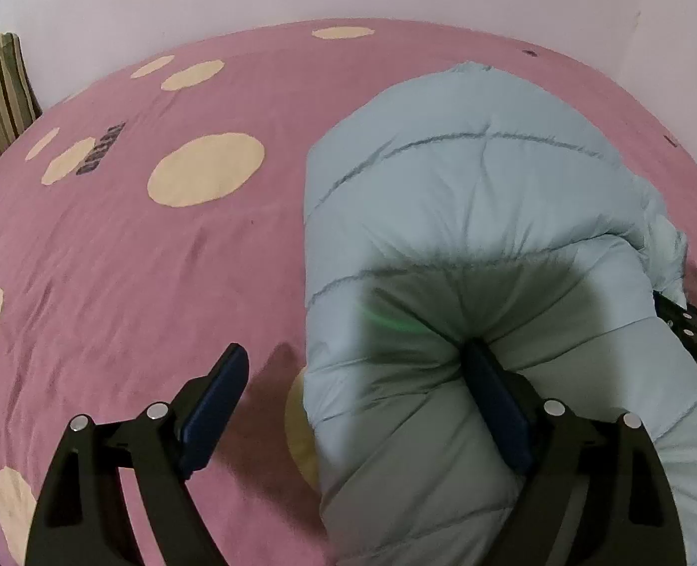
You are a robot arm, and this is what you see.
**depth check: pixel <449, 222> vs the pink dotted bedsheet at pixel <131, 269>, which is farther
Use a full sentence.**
Given pixel <449, 222> and the pink dotted bedsheet at pixel <131, 269>, the farther one from the lens is the pink dotted bedsheet at pixel <131, 269>.

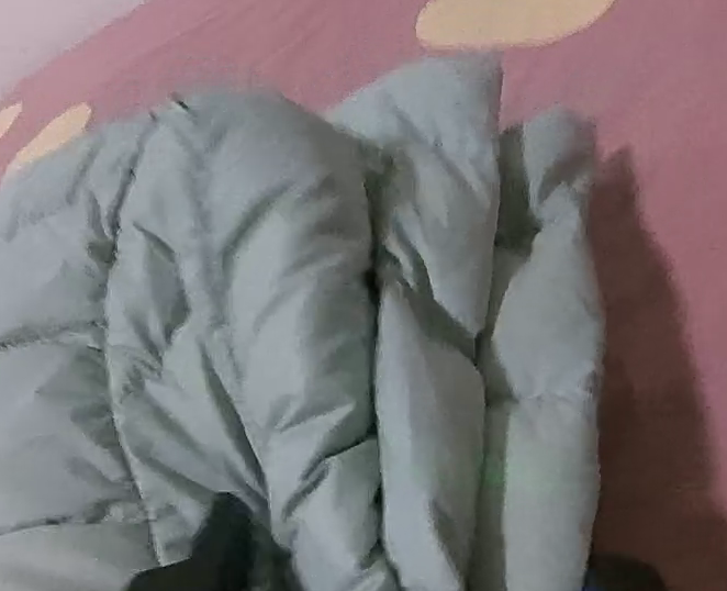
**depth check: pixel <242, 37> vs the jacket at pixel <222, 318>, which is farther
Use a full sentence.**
Given pixel <242, 37> and the jacket at pixel <222, 318>, the farther one from the lens is pixel <242, 37>.

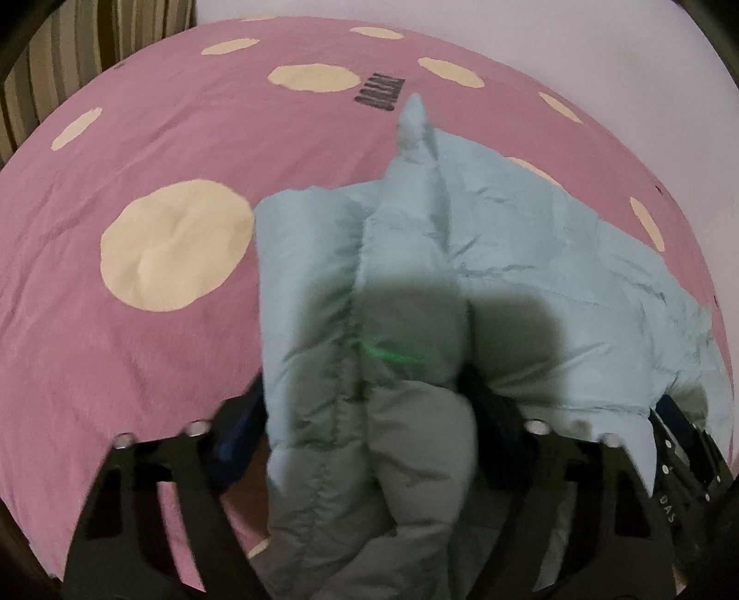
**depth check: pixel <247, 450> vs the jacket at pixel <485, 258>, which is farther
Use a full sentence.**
Given pixel <247, 450> and the jacket at pixel <485, 258>, the farther one from the lens is the jacket at pixel <485, 258>.

